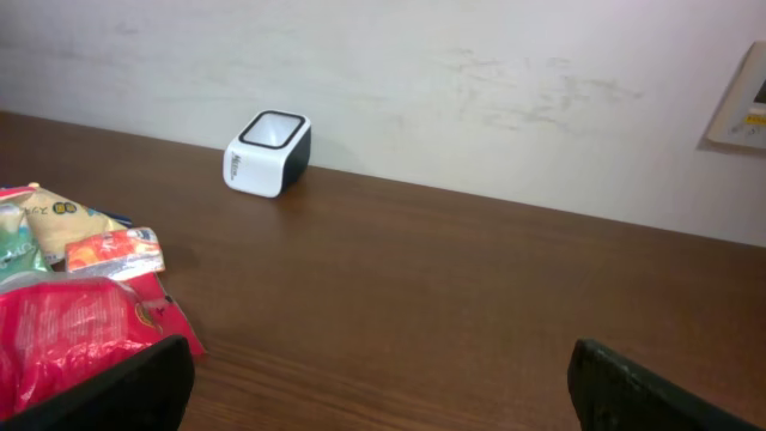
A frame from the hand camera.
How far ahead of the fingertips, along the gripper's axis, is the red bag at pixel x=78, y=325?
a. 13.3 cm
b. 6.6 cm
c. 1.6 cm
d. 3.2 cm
a
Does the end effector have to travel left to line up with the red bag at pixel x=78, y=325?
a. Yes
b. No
a
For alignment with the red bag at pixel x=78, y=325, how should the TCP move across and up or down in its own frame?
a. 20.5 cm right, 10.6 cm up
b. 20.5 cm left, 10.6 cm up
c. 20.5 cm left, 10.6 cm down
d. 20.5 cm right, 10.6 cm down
c
